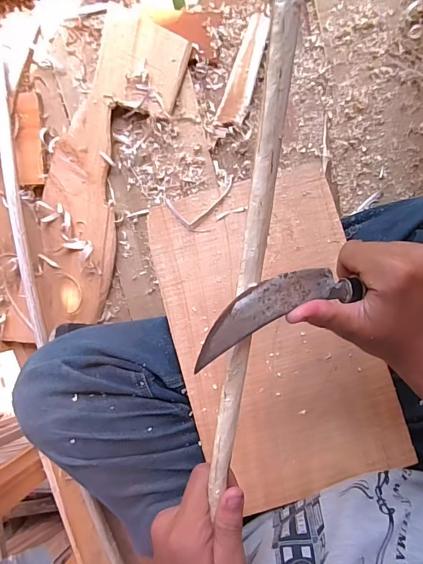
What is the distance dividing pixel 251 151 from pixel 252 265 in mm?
394

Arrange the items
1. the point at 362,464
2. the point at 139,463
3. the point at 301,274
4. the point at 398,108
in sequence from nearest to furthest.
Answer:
the point at 301,274
the point at 362,464
the point at 139,463
the point at 398,108

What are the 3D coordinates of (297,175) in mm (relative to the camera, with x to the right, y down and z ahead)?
(94, -110, 413)

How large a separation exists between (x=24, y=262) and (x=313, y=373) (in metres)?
0.402

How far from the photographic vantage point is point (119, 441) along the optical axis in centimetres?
36.8

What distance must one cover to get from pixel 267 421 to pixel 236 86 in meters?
0.440

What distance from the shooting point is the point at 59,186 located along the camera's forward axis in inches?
22.98

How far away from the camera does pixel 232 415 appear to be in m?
0.228

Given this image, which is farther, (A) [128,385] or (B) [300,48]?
(B) [300,48]

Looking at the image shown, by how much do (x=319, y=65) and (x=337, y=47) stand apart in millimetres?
31

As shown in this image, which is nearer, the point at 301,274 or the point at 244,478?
the point at 301,274

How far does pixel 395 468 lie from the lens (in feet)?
1.074

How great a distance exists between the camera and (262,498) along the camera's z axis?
1.121 feet

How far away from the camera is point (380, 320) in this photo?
9.06 inches

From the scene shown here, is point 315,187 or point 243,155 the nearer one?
point 315,187

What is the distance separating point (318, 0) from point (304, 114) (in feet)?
0.462

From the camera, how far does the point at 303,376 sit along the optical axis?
365 mm

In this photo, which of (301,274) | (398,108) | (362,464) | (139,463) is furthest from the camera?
(398,108)

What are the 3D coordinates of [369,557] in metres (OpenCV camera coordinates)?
(0.119, 0.207, 0.247)

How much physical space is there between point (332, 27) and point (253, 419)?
1.708 feet

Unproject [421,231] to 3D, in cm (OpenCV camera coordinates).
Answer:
(20.4, -4.8, 35.4)

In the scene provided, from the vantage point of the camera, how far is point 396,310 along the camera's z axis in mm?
225

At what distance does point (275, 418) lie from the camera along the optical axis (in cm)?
35.6
